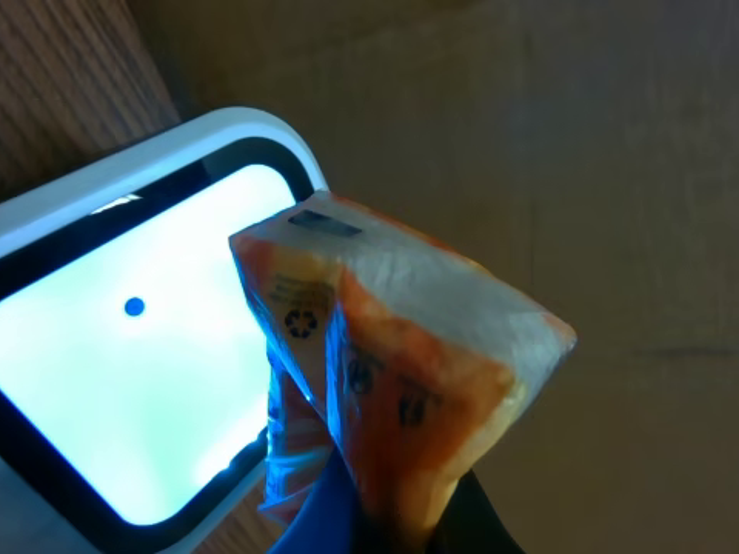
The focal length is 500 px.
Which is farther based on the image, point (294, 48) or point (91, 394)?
point (294, 48)

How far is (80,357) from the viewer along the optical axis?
106 mm

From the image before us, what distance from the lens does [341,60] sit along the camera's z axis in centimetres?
19.1

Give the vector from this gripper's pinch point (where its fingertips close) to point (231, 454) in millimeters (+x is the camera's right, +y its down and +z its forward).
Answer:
(-42, 11, 35)

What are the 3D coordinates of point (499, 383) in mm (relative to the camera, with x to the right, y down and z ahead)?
(17, 14, 63)

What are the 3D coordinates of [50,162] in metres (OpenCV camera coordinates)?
(-0.105, -0.038, 0.171)

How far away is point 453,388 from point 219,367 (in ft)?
0.27

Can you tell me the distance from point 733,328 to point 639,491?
0.361ft

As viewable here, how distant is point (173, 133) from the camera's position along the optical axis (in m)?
0.12

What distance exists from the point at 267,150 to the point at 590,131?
0.366 ft

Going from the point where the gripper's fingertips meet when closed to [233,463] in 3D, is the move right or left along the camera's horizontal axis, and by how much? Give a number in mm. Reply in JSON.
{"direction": "left", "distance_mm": 42}

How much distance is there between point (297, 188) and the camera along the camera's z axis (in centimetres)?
13.7

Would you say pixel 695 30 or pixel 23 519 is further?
pixel 695 30

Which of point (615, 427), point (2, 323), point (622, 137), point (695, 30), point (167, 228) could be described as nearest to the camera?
point (2, 323)

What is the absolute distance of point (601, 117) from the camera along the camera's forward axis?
16.4 centimetres

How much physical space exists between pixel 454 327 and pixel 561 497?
0.25m

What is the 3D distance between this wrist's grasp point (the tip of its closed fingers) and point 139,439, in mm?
62

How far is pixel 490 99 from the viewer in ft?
0.58

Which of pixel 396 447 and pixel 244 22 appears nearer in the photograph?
pixel 396 447

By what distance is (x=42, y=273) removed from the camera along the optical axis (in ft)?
0.32

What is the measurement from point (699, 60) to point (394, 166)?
0.11 m

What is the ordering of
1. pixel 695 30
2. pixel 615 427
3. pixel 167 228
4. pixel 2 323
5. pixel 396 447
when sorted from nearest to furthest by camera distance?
pixel 396 447
pixel 2 323
pixel 167 228
pixel 695 30
pixel 615 427

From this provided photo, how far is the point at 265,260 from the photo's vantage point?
83mm

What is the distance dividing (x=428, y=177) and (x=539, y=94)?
2.09 inches

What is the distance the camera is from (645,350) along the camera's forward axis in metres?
0.20

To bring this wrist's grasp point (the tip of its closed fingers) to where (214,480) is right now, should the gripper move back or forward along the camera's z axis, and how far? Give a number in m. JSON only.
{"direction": "forward", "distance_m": 0.032}

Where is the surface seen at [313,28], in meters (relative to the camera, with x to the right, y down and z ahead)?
(-0.021, -0.094, 0.189)
